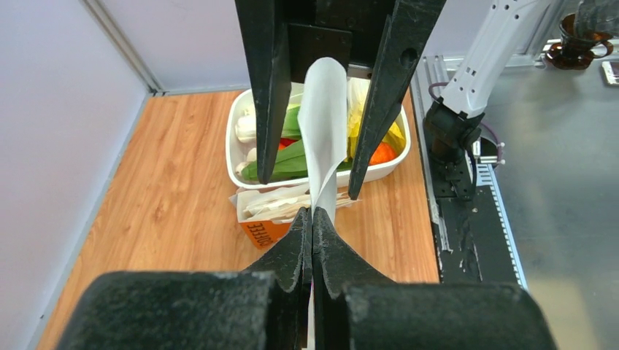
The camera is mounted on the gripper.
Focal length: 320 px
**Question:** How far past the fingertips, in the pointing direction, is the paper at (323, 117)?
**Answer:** 3.7 cm in the pointing direction.

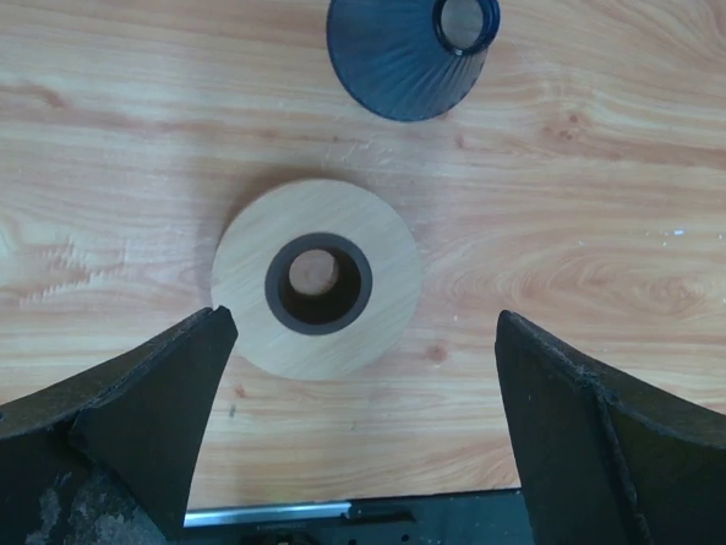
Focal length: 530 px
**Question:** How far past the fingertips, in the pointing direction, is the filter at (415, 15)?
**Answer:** 15.3 cm in the pointing direction.

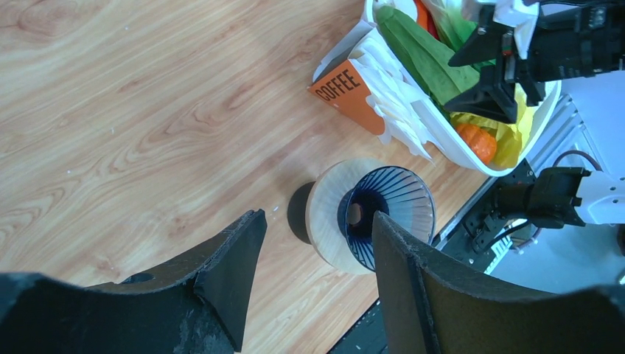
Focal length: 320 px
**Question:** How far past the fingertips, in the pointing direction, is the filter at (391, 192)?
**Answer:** 11.1 cm in the pointing direction.

